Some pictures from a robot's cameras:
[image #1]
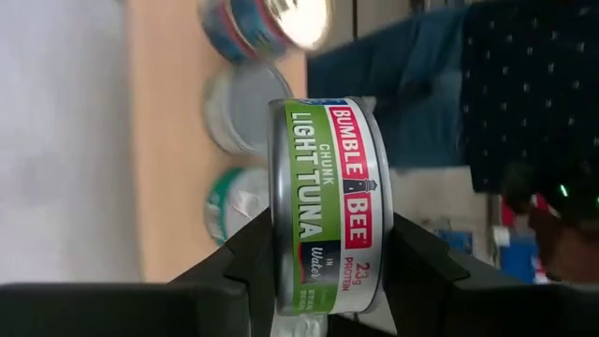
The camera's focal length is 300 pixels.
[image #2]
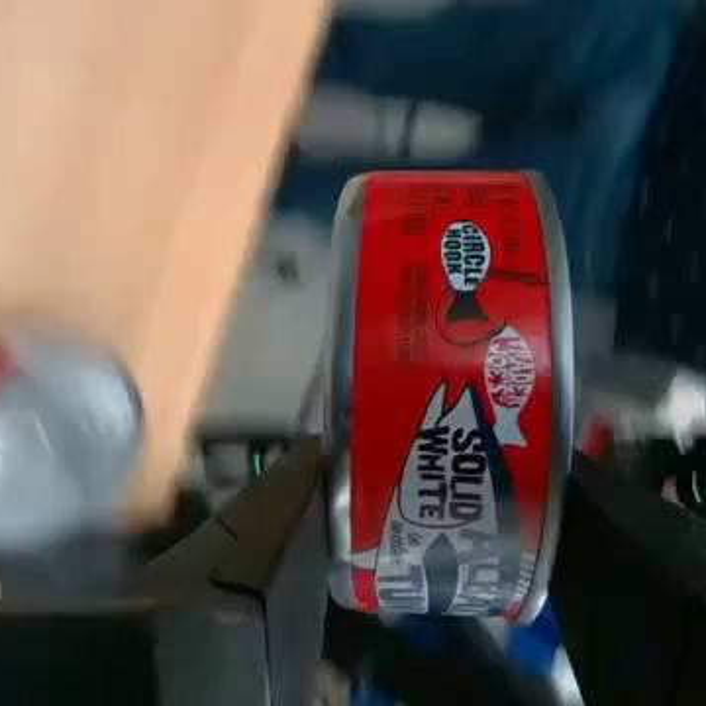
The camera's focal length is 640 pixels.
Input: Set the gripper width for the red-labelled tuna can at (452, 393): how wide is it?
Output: approximately 33 mm
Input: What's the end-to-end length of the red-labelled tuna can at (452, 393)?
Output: approximately 68 mm
